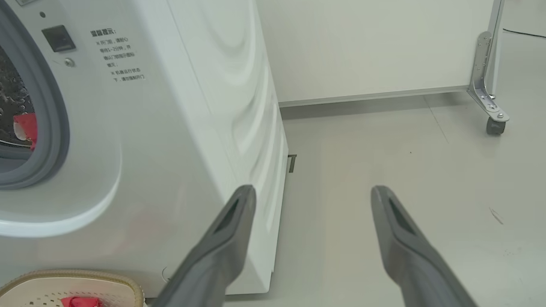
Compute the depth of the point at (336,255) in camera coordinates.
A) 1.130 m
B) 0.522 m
B
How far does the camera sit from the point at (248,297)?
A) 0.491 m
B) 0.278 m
A
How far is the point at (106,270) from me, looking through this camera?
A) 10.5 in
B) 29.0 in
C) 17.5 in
C
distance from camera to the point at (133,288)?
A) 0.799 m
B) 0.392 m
B
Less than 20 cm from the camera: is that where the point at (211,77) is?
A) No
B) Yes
A
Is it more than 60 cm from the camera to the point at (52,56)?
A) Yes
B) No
B
